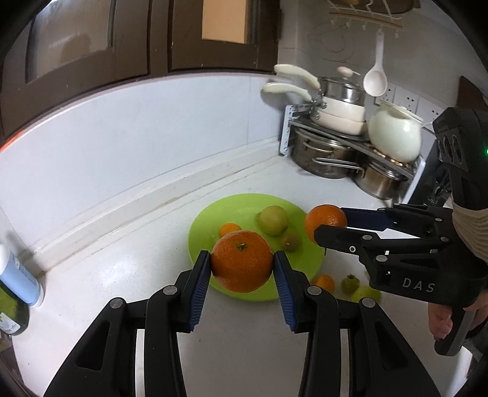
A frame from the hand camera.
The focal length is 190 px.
> To focus on the orange at <241, 258> instead of the green fruit at <271, 219>, should a photographer set the lens nearer or farther?
A: farther B: nearer
B
> If a grayscale depth render shows close things white and distant things black, which would be whiter, the green fruit at <271, 219> or the orange at <241, 258>?
A: the green fruit B: the orange
B
